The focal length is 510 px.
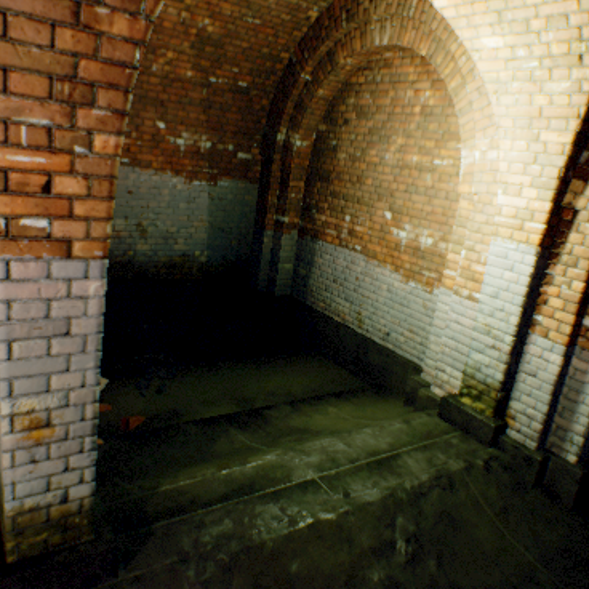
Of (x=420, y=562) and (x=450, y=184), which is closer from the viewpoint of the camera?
(x=420, y=562)

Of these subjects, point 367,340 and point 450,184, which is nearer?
point 450,184

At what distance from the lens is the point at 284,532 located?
3340 mm

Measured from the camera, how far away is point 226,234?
27.3ft

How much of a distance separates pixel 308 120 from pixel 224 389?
4063 millimetres

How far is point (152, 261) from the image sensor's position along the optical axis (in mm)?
7765

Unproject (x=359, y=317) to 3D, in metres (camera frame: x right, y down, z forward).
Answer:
(0.90, 0.33, 7.12)

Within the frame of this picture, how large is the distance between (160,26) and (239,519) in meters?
5.75

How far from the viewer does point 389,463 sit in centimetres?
428

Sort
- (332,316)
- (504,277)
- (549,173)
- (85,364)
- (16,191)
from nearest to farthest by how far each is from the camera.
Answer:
(16,191)
(85,364)
(549,173)
(504,277)
(332,316)

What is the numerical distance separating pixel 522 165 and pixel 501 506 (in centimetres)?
287

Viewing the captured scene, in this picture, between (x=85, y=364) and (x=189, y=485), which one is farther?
(x=189, y=485)

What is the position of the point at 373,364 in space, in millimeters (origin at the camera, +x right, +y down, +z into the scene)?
(1051, 931, 6785)

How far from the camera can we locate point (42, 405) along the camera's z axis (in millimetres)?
2409

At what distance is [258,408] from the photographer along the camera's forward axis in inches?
220

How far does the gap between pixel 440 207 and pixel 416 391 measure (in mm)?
2121

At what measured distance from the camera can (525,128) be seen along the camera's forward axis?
4269 millimetres

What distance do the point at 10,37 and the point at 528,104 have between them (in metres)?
3.78

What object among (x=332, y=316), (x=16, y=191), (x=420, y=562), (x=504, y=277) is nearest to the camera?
(x=16, y=191)

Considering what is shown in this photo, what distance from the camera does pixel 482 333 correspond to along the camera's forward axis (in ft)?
15.9

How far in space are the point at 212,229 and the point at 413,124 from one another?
3.53 meters

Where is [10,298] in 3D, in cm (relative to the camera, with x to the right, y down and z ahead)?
(-121, 2, 219)

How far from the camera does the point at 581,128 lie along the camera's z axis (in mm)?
3951
